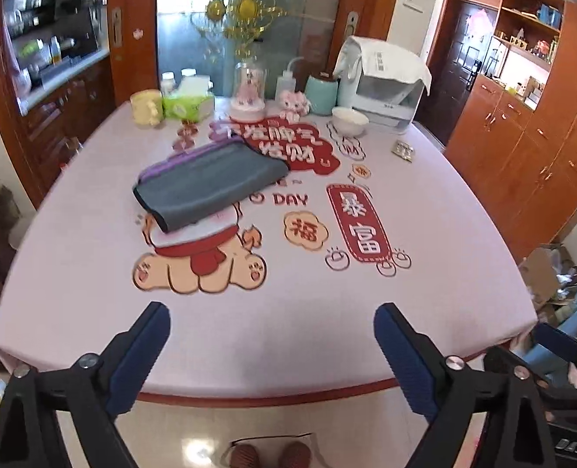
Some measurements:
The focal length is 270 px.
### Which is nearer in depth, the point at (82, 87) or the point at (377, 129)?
The point at (377, 129).

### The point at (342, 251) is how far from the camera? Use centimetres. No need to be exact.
Approx. 47 cm.

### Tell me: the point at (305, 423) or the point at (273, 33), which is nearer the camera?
The point at (273, 33).

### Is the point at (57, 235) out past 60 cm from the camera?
No.

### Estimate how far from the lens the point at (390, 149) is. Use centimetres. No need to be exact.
Approx. 77 cm.

